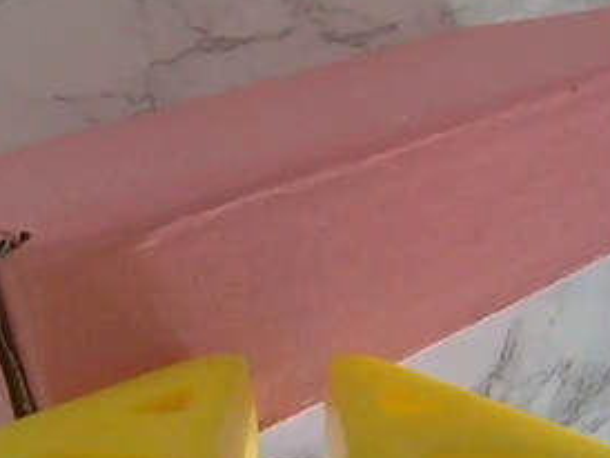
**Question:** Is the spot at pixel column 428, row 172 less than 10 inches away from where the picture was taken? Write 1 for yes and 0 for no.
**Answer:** 1

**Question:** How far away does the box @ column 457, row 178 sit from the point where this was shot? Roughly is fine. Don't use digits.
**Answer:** five inches

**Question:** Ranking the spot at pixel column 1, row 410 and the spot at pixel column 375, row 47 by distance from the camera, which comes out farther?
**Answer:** the spot at pixel column 375, row 47

